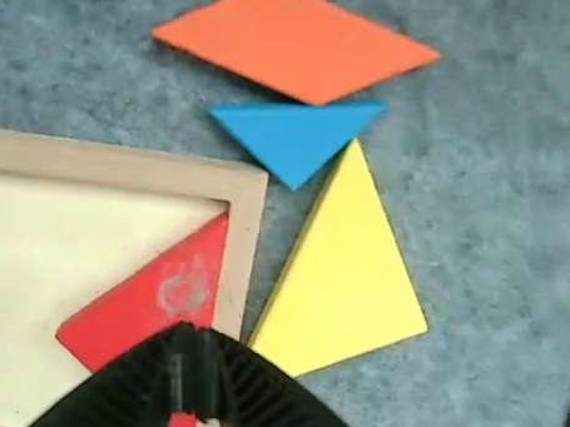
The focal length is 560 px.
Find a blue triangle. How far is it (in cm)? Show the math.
Location: (295, 134)
Opposite edges: (297, 105), (298, 186)
Apparent size = √((298 − 297)² + (186 − 105)²) = 81 px
Actual size ≈ 2.3 cm
Depth = focal length × actual size / apparent size = 560 × 2.3 / 81 = 15.9 cm
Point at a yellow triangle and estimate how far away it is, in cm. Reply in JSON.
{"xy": [337, 271], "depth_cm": 17.3}
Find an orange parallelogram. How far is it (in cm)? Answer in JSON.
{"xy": [295, 40], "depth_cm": 14.6}
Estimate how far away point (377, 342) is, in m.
0.182
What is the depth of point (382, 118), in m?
0.163
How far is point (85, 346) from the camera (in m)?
0.182
